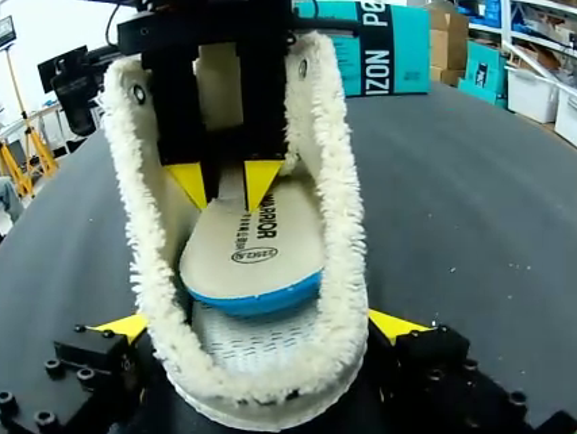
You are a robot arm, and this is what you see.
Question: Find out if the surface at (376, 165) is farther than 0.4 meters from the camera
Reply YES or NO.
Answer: NO.

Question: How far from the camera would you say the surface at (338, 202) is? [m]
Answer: Approximately 0.083 meters.

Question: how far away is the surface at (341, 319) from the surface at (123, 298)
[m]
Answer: I get 0.115 meters.

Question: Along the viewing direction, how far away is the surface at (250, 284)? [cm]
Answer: It's about 9.3 centimeters away.

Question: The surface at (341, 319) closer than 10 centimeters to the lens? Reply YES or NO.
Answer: YES.

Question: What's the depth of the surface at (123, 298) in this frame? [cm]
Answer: That's 12.5 centimeters.

